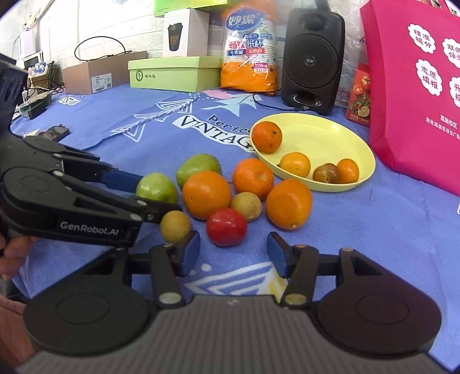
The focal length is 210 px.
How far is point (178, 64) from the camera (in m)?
0.46
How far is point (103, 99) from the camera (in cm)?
49.2
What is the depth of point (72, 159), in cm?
14.1
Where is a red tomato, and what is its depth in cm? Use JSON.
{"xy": [226, 227], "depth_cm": 15.3}
